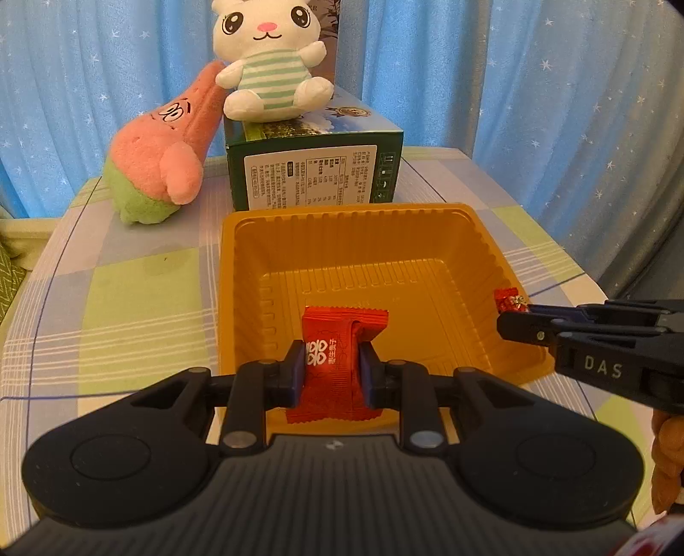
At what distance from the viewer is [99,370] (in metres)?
0.240

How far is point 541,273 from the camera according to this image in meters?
0.381

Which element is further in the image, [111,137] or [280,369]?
[111,137]

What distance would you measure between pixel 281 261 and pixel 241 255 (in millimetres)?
54

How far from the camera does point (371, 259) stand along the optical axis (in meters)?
0.353

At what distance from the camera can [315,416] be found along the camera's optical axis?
5.25 inches

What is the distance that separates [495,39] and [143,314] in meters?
0.787

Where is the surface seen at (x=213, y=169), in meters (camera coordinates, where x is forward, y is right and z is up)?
(0.494, -0.203, 0.170)

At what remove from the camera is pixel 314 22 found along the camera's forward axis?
278 mm

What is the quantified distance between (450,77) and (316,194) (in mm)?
453

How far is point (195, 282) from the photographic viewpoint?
328 mm

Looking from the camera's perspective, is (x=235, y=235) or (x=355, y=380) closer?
(x=355, y=380)

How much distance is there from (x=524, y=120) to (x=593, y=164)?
0.325 meters

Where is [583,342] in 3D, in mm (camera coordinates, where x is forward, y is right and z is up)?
(111, 114, -33)

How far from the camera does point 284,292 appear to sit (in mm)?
322

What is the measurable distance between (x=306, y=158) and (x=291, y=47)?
12.8 cm

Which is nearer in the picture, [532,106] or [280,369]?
[280,369]

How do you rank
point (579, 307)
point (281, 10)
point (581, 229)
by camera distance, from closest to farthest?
1. point (579, 307)
2. point (281, 10)
3. point (581, 229)

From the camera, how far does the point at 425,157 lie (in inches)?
23.06

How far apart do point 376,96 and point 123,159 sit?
1.765 ft

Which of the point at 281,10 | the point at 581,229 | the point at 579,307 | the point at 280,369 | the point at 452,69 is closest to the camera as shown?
the point at 280,369

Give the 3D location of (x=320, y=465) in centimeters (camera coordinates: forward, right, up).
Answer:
(5.3, -0.3, -3.7)

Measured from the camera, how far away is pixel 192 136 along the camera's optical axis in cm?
36.6
